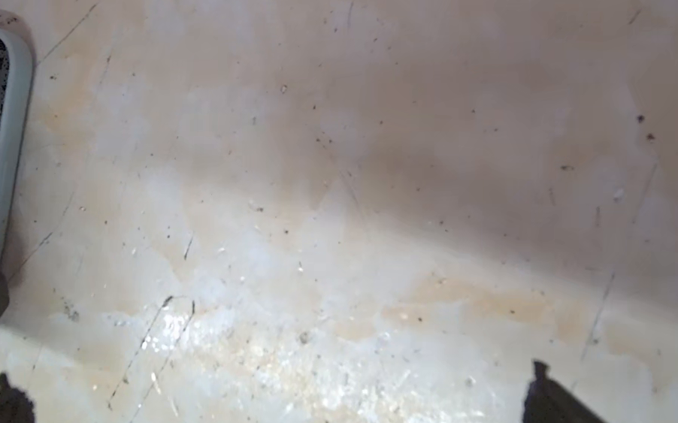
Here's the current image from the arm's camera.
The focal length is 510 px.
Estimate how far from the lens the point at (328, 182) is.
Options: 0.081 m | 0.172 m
0.172 m
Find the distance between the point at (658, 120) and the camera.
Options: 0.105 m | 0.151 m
0.151 m
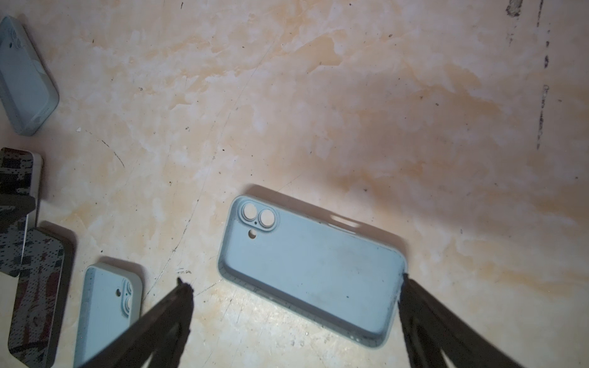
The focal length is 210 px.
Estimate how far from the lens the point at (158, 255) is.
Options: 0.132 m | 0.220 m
0.220 m
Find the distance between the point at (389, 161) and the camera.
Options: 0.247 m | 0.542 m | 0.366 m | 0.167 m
0.167 m
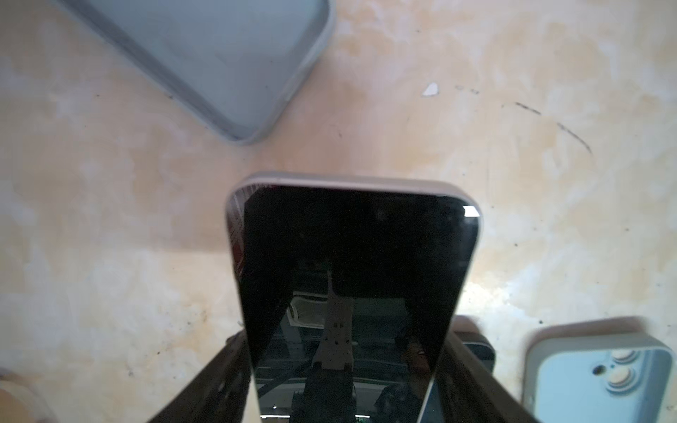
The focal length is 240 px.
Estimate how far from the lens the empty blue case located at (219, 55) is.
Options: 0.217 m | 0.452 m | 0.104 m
0.104 m
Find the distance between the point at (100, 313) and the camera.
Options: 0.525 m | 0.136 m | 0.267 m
0.136 m
